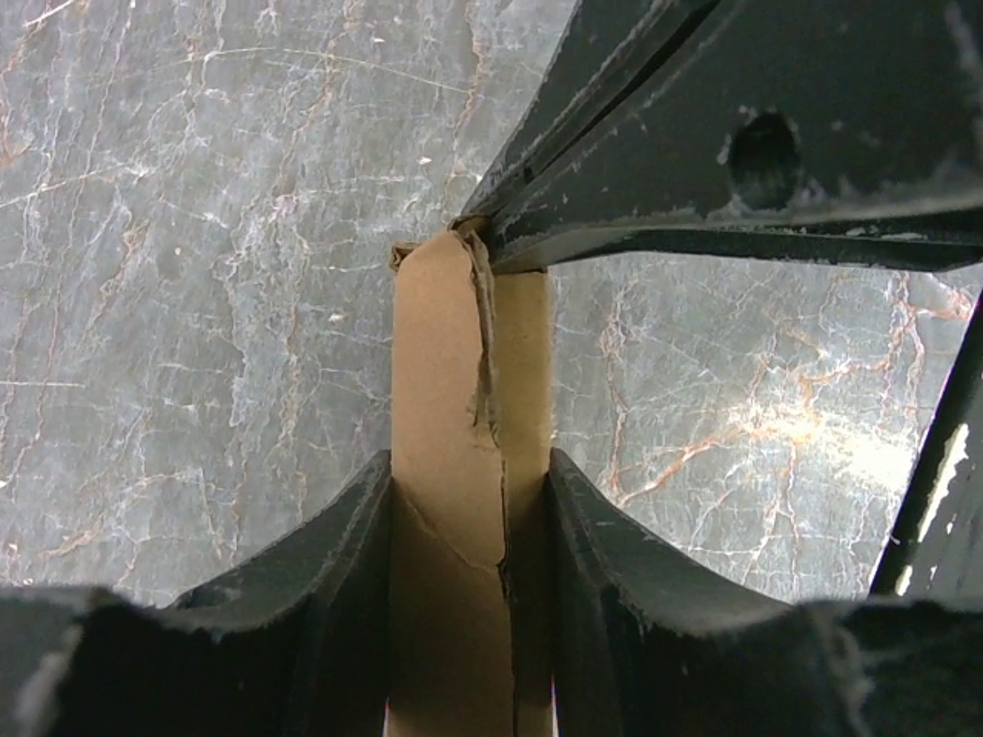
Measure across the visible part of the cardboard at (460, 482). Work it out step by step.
True span ≈ 2.6 cm
Edge pixels: (395, 482), (541, 482)
Span in the image = 541 - 395 = 146 px
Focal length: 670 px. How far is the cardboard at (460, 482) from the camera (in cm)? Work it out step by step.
Depth = focal length · true span / span in the image = 670 · 2.6 / 146 = 11.9 cm
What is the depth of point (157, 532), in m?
0.264
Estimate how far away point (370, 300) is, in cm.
26.6
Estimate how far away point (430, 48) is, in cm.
27.4
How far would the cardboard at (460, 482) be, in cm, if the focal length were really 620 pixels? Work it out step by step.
Depth = focal length · true span / span in the image = 620 · 2.6 / 146 = 11.0 cm
